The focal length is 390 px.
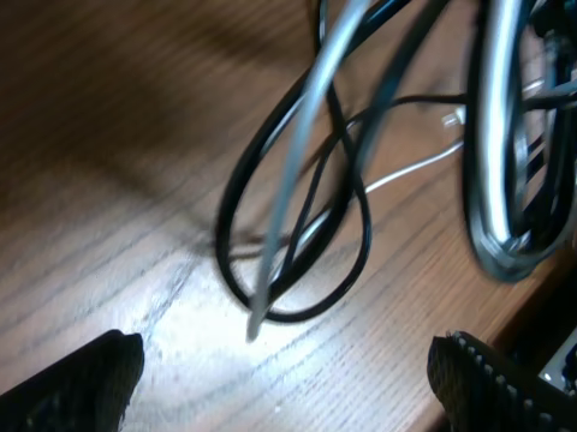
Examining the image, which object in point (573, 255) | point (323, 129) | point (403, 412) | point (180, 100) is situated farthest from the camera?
point (573, 255)

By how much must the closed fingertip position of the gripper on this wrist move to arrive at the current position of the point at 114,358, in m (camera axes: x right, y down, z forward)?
(-0.039, -0.001, -0.007)

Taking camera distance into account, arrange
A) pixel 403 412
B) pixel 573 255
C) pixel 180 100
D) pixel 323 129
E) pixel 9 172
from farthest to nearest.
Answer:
pixel 573 255 → pixel 403 412 → pixel 323 129 → pixel 180 100 → pixel 9 172

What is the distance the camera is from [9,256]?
0.136 metres

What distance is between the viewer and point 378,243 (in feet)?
0.685

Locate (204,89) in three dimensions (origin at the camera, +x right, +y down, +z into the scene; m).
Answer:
(-0.033, -0.051, 0.156)

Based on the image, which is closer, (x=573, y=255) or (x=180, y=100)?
(x=180, y=100)

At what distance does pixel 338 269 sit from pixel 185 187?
0.088 meters

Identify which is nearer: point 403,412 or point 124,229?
point 124,229

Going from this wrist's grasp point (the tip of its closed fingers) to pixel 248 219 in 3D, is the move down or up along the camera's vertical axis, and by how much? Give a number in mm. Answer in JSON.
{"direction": "up", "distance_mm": 33}

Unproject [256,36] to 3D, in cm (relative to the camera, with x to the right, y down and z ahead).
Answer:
(-1.3, -7.5, 16.2)

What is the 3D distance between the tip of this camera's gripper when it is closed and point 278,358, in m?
0.106

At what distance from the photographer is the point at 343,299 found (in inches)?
8.09

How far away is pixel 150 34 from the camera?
0.473 feet

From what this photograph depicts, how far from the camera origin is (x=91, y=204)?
145 mm

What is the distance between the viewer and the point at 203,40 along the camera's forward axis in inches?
6.02

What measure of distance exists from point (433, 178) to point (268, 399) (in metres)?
0.147

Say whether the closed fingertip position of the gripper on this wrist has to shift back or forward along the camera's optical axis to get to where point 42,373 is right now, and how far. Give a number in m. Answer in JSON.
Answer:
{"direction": "back", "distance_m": 0.025}

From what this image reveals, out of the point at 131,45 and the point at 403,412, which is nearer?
the point at 131,45

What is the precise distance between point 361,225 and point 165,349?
111mm

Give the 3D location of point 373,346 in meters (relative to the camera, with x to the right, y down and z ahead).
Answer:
(0.048, 0.074, 0.221)

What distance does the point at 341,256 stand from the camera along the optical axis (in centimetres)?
20.0

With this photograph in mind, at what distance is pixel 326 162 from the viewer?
0.612 ft

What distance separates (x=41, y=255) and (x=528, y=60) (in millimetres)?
274

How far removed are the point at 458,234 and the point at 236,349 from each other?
0.146 metres

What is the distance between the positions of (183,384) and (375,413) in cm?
12.1

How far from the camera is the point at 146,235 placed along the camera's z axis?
0.513 ft
